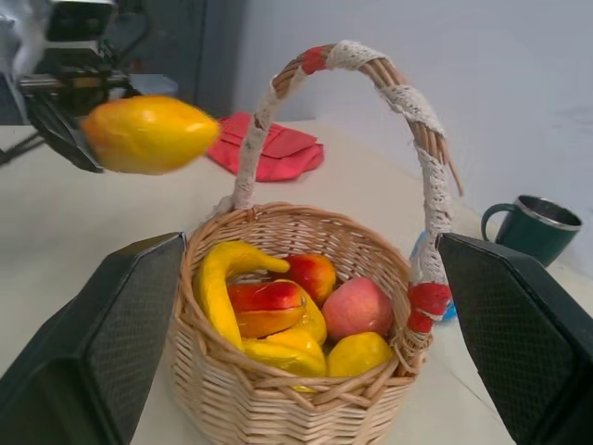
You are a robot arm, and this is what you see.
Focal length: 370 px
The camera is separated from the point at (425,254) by 19.0 centimetres.
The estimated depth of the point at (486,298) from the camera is 7.7 centimetres.
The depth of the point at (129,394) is 6.6 centimetres.
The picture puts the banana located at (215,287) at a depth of 25.7 centimetres.
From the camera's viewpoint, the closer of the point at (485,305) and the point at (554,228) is the point at (485,305).
